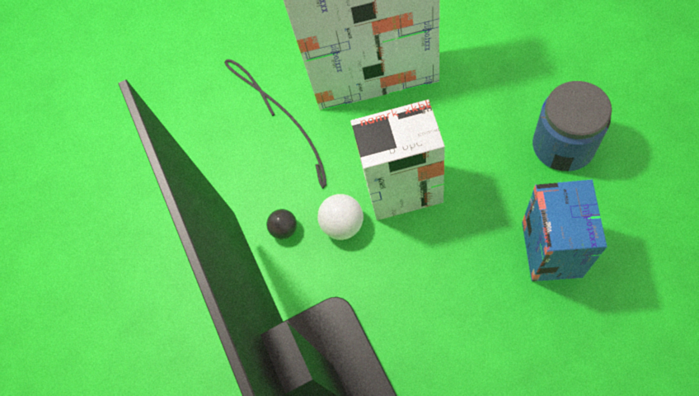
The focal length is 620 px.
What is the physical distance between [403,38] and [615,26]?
351 millimetres

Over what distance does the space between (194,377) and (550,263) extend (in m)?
0.47

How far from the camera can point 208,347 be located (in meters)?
0.82

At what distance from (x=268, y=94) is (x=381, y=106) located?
179mm

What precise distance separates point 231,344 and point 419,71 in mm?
586

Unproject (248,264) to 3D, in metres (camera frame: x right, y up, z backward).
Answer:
(-0.114, -0.075, -0.694)

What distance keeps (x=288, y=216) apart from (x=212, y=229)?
0.891 feet

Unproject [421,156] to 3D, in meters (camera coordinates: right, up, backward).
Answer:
(0.084, 0.048, -0.715)

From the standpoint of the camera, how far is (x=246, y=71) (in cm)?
98.5

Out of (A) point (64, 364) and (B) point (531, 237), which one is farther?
(A) point (64, 364)

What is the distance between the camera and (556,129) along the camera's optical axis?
773 millimetres

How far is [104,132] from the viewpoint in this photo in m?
0.98

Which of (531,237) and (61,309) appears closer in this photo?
(531,237)

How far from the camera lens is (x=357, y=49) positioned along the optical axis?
82.8 cm

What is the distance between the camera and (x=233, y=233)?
70.3 centimetres

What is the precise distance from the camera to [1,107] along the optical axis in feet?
3.37

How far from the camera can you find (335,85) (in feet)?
2.93

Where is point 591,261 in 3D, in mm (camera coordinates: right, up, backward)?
(285, -74, -727)

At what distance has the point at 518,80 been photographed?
920 mm

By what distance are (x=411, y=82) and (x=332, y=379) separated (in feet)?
1.51
